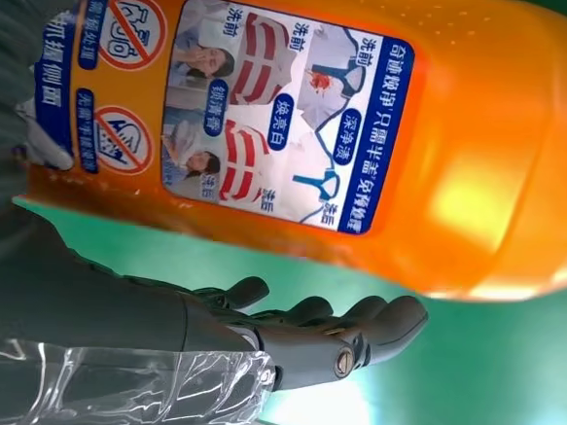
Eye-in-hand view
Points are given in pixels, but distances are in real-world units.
Q: Say how far the spot at pixel <303, 17> is from the spot at pixel <178, 17>. Round it. Say it as you would aloud.
A: Four centimetres
Q: From the camera's point of view, is the spot at pixel <303, 17> more than 20 centimetres away?
A: Nope
Q: For the log: distance between the spot at pixel <256, 1> and the spot at pixel <135, 12>? Round it. Say it as you would aloud.
A: Four centimetres
Q: How far away does the spot at pixel <135, 12> sit from the point where this was shot? Round it. Say it as you would aloud.
A: Thirteen centimetres
Q: What distance separates the spot at pixel <256, 1> from the camera? Round it. Say it as you would aloud.
A: Thirteen centimetres
